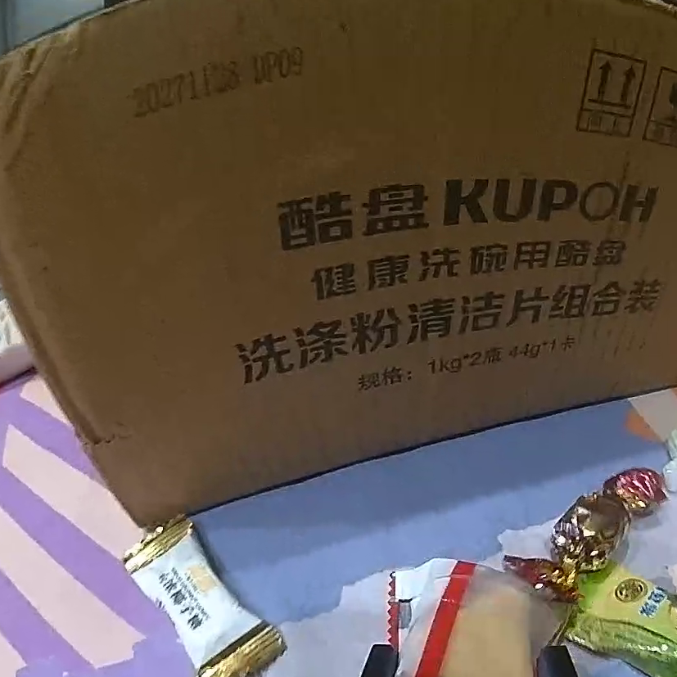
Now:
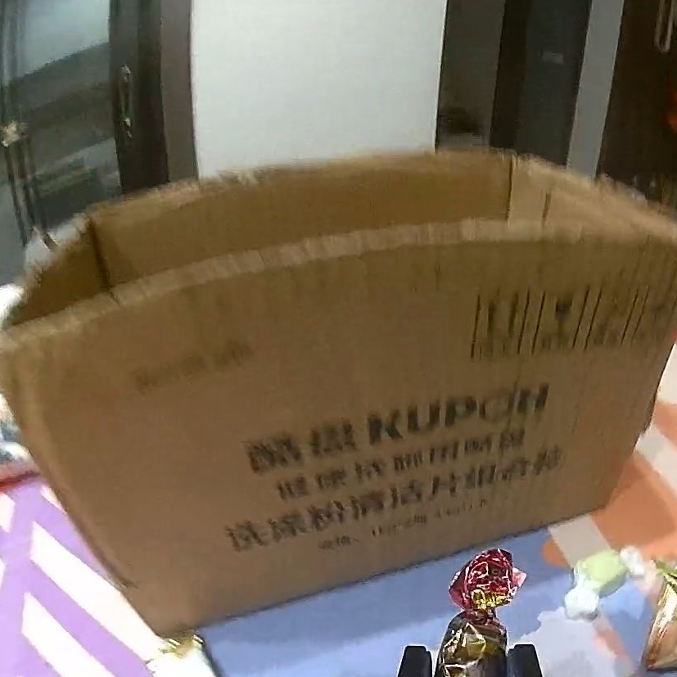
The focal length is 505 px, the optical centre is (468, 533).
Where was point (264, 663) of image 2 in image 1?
[280, 551]
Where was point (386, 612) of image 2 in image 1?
[445, 486]
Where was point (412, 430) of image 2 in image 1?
[499, 213]
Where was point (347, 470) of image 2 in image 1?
[411, 259]
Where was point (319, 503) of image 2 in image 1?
[368, 308]
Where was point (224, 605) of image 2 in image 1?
[229, 480]
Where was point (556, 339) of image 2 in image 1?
[668, 130]
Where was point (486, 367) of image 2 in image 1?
[593, 145]
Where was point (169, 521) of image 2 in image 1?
[156, 328]
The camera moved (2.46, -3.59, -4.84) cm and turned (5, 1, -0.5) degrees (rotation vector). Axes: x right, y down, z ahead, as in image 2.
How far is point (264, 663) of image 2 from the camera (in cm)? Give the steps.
Same point in image 1: (280, 551)
Lens distortion: too large to triangulate
Depth ~ 19.3 cm
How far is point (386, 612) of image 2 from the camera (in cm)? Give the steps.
Same point in image 1: (445, 486)
Lens distortion: small
Without the rotation = (445, 486) rotated by (-5, -1, 0.5) degrees = (436, 530)
Shift in y = 530 - 612 = -82 px
Pixels from centre = 530 - 533 = -3 px
Depth = (focal length * move down - pixels from centre * move ahead) / shift = (505 * (-3.59) - (-3) * (-4.84)) / (-82) = (-1812.95 - 14.52) / (-82) = -1827.47 / (-82) = 22.3 cm
